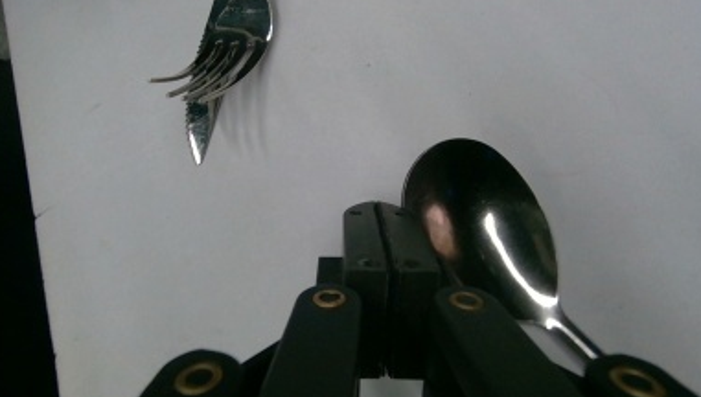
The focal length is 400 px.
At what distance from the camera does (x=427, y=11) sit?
14.5 cm

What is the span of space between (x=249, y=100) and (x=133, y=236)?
0.200ft

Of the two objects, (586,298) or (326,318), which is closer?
(326,318)

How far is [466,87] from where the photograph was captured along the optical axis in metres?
0.13

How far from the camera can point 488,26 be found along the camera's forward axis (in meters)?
0.14

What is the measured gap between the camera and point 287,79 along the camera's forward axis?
143 mm

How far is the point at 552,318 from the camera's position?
0.10 m

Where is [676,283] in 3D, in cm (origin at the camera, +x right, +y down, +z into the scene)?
(8.1, 2.1, 10.2)

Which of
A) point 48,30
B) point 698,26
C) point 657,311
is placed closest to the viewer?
point 657,311

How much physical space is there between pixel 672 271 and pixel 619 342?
0.02 meters

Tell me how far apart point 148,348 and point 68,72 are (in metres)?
0.12

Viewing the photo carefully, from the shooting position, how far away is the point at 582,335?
100 millimetres

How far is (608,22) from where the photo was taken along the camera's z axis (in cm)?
13.2

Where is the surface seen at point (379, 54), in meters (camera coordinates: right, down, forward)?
(0.010, -0.051, 0.141)

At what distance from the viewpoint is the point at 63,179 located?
0.465 ft

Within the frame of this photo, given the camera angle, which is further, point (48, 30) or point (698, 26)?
point (48, 30)

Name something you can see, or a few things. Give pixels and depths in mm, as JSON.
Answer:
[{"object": "metal spoon", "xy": [486, 232], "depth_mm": 89}]

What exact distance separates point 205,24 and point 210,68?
0.03 meters
